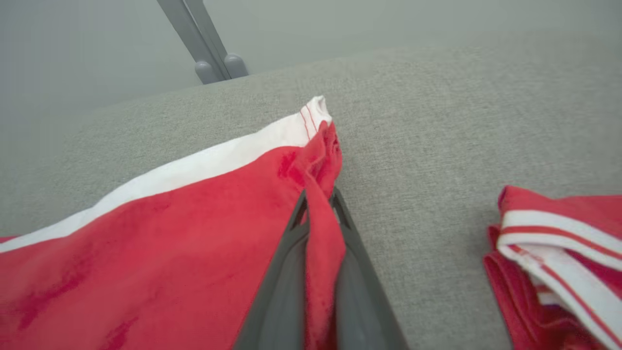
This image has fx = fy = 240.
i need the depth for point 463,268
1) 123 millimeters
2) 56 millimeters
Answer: 1
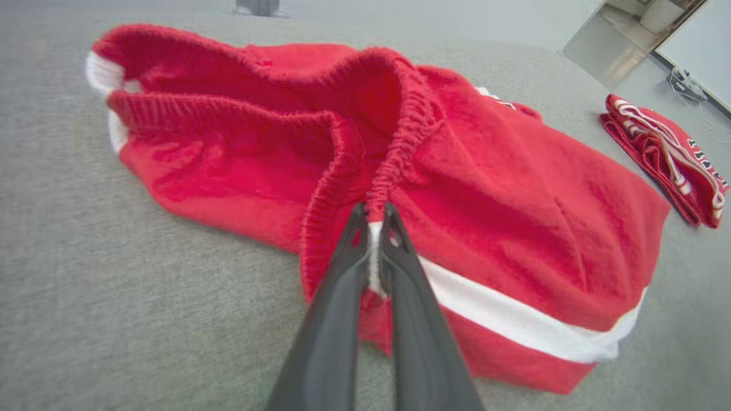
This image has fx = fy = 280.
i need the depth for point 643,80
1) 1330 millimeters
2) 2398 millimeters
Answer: 2
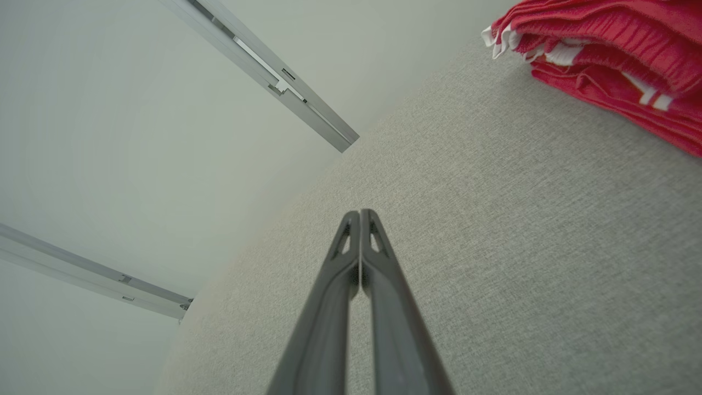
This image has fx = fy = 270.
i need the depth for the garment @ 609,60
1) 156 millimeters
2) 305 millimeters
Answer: 1
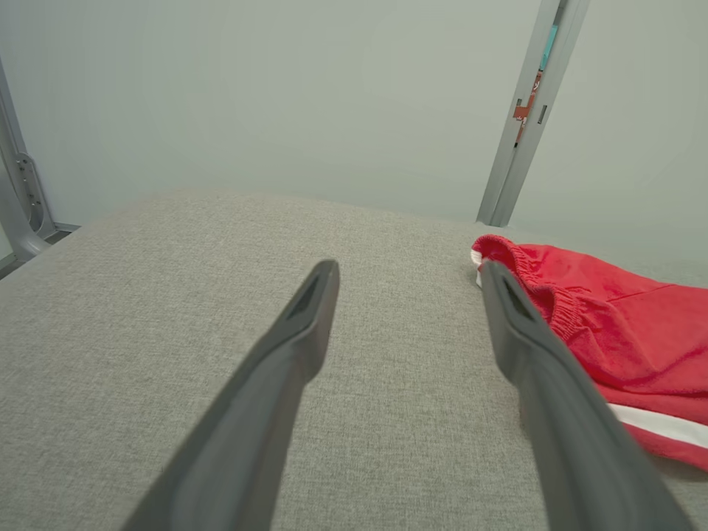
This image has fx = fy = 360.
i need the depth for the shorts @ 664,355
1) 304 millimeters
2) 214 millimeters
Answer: 2
